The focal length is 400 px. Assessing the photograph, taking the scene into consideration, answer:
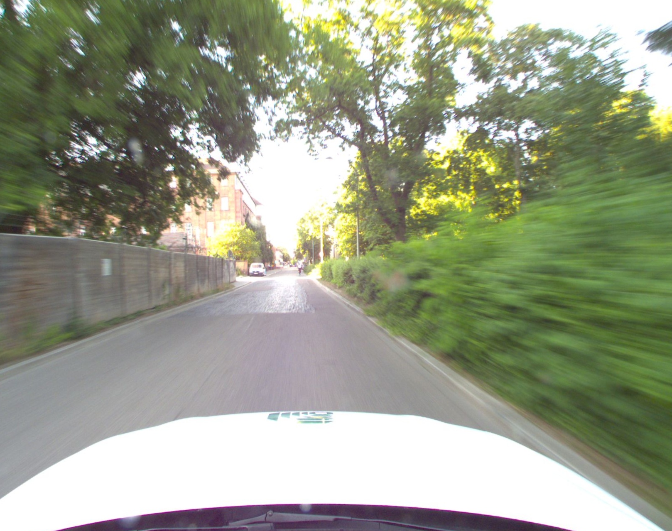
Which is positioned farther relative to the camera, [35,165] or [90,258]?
[90,258]

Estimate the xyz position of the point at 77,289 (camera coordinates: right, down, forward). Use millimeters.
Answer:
(-5872, 529, 8543)

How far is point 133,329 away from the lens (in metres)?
10.4

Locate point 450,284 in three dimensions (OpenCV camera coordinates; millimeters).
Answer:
(1466, 244, 5496)

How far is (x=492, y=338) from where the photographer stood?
4699mm

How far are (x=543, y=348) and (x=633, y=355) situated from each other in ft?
2.68

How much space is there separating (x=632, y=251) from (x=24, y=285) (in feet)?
28.8

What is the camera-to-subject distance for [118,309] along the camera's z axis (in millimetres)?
10597

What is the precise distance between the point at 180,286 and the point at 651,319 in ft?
55.1

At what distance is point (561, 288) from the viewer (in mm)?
3112

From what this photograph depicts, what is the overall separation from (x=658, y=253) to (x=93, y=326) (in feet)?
33.6

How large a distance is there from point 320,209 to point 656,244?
67.3m

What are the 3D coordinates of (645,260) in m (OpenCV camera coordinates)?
(1.86, -0.04, 2.68)

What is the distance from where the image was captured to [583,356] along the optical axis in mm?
3064

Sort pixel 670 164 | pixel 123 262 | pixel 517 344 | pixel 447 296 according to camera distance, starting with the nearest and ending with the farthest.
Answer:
1. pixel 517 344
2. pixel 447 296
3. pixel 670 164
4. pixel 123 262

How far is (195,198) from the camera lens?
65.5 ft

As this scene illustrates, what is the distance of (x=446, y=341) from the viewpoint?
512cm

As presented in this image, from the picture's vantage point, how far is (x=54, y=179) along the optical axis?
758 cm

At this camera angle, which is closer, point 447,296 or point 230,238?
point 447,296

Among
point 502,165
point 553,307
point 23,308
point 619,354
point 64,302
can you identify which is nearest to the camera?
point 619,354

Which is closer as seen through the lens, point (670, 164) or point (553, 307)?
point (553, 307)

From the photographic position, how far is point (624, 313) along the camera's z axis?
3083mm

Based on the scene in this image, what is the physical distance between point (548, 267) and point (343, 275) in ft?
67.4
